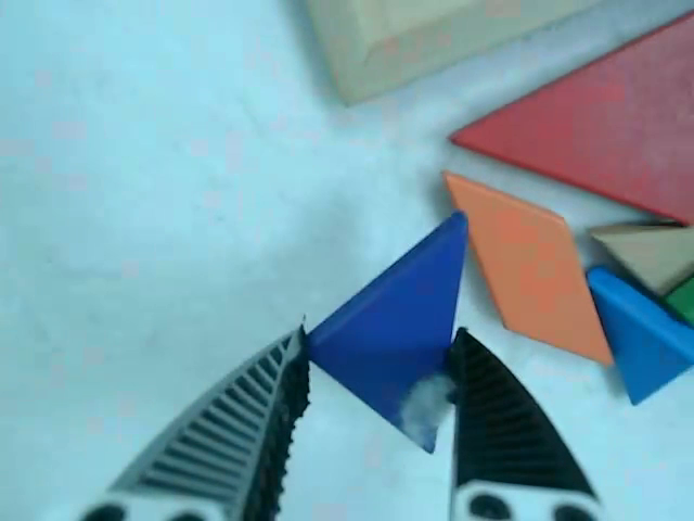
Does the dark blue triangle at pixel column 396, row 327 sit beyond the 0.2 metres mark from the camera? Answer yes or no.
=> No
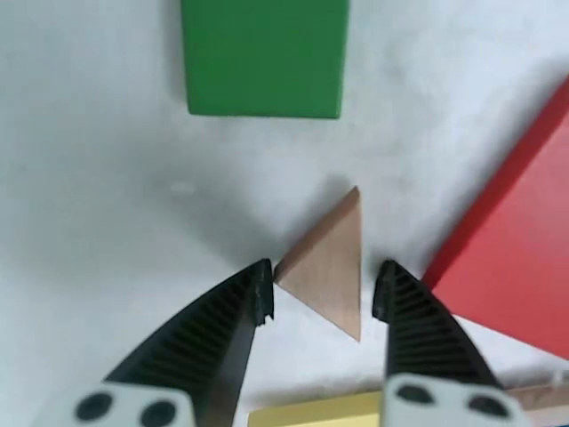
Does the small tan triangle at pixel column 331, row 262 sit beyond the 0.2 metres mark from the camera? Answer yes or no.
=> No
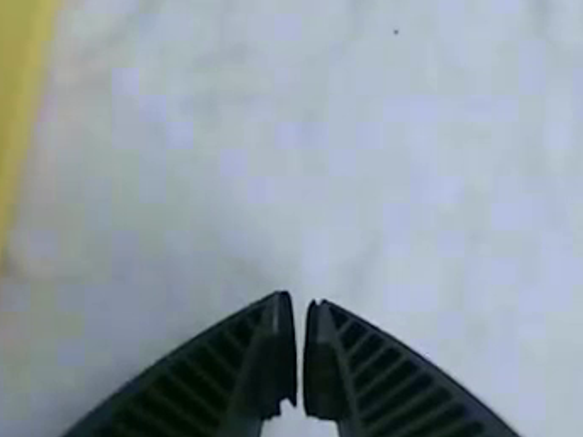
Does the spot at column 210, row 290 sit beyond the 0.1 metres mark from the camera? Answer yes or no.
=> Yes
